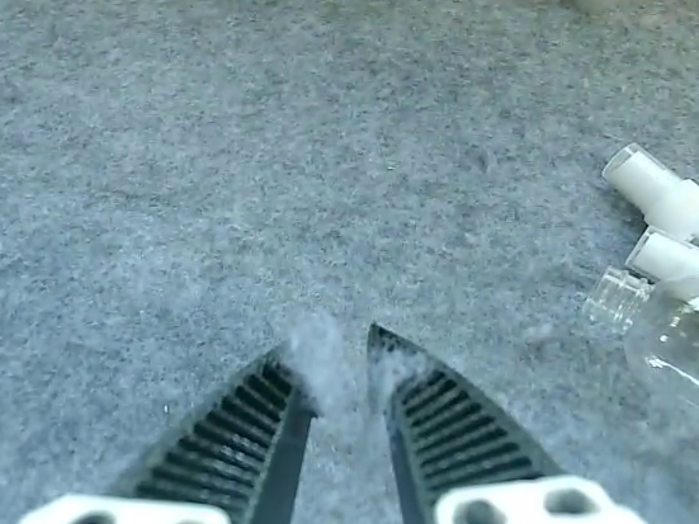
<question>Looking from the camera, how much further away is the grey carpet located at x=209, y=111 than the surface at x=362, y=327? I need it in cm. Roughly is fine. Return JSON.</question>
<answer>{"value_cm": 6}</answer>
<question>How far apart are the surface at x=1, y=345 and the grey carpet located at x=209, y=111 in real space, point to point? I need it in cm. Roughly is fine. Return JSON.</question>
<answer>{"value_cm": 13}</answer>
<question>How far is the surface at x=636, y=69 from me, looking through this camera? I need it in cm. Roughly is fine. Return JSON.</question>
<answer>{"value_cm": 27}</answer>
